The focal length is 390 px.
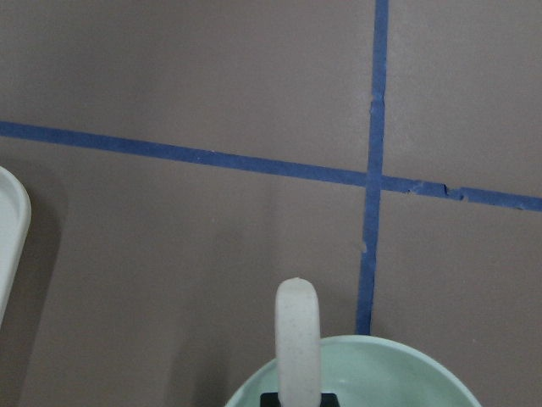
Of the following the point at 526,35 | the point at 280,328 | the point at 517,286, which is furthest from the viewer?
the point at 526,35

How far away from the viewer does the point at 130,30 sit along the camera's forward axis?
26.7 centimetres

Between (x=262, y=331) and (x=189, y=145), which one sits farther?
(x=189, y=145)

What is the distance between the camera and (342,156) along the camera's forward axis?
0.841ft

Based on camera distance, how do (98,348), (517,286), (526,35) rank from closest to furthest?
(98,348)
(517,286)
(526,35)

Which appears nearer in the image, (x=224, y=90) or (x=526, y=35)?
(x=224, y=90)

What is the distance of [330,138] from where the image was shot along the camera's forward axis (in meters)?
0.259

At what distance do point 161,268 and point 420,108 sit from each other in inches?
7.84

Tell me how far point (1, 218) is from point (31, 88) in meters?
0.086

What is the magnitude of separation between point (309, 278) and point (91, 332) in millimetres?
128

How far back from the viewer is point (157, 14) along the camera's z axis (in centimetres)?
27.1

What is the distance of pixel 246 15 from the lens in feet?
0.905

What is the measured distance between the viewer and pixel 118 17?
0.881 feet

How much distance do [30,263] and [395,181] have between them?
0.226 metres

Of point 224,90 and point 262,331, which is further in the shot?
point 224,90

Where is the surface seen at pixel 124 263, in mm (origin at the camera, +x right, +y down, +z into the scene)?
(-86, 34, 231)

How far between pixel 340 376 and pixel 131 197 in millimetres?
158

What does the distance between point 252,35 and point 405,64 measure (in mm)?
108

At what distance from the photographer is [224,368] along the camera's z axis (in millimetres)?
222

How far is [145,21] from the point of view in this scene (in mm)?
269

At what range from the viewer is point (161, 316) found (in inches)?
8.89

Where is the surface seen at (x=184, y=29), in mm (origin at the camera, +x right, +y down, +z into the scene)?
(-60, -121, 270)

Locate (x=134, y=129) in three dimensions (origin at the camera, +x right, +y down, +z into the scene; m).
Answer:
(-0.087, -0.049, 0.251)
